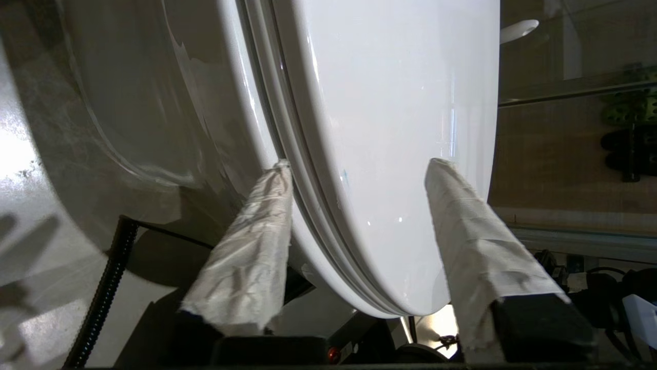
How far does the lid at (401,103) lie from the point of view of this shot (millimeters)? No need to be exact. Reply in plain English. 227 mm.
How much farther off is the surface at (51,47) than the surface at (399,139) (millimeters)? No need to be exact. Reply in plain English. Roughly 211 mm farther from the camera.
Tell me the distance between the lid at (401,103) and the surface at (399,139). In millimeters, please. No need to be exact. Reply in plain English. Close to 24 mm.
